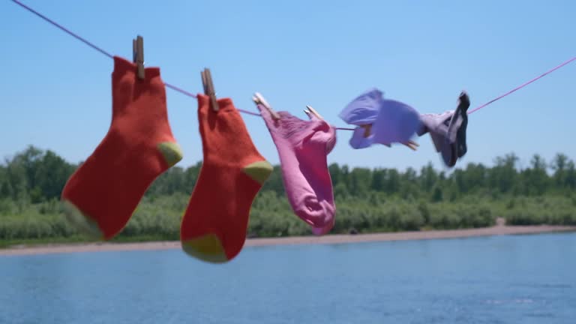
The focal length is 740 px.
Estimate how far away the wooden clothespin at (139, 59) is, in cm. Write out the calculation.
Opposite edges: (138, 35), (139, 78)
Actual size ≈ 16.7 cm
Size in pixels = sqrt((139 - 138)^2 + (78 - 35)^2) = 43 px
Depth = focal length * actual size / size in pixels = 740 * 16.7 / 43 = 287.4 cm
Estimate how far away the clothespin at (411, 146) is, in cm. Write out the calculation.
Opposite edges: (403, 142), (416, 150)
Actual size ≈ 6.8 cm
Size in pixels = sqrt((416 - 403)^2 + (150 - 142)^2) = 15 px
Depth = focal length * actual size / size in pixels = 740 * 6.8 / 15 = 335.5 cm
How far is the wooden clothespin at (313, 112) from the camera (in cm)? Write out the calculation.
Opposite edges: (306, 107), (323, 119)
Actual size ≈ 9.9 cm
Size in pixels = sqrt((323 - 306)^2 + (119 - 107)^2) = 21 px
Depth = focal length * actual size / size in pixels = 740 * 9.9 / 21 = 348.9 cm
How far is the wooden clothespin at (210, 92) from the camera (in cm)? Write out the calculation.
Opposite edges: (204, 68), (214, 110)
Actual size ≈ 17.3 cm
Size in pixels = sqrt((214 - 204)^2 + (110 - 68)^2) = 43 px
Depth = focal length * actual size / size in pixels = 740 * 17.3 / 43 = 297.7 cm
